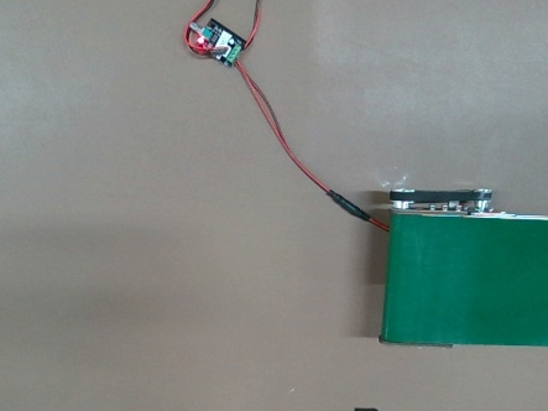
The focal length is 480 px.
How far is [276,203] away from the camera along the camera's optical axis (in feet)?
1.961

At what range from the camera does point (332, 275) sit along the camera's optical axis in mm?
611

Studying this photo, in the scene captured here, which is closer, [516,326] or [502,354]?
[516,326]

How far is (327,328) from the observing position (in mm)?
620

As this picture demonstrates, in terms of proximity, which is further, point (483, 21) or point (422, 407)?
point (422, 407)

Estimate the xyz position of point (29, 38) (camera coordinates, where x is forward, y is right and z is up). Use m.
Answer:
(0.565, -0.291, 0.198)

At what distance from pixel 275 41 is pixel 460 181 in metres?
0.279

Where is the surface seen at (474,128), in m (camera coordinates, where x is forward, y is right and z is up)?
(0.592, 0.238, 0.091)

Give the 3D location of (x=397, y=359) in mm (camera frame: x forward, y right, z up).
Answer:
(628, 162, -203)

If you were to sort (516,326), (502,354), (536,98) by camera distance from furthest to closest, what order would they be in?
1. (502,354)
2. (536,98)
3. (516,326)

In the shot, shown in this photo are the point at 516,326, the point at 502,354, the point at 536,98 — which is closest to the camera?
the point at 516,326

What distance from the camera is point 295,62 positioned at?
0.577 meters

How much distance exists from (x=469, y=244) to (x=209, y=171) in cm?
31.1

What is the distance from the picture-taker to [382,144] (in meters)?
0.592

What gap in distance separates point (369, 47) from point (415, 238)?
227 mm

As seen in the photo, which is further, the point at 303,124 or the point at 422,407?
the point at 422,407

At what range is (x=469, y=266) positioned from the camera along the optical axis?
542 mm

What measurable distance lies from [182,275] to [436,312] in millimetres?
309

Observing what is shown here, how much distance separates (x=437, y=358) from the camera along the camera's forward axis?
62.9 cm

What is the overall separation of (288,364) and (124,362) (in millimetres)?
221

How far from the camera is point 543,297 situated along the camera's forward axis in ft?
1.788

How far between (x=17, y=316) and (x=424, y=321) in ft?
1.694

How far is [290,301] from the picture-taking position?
0.614m
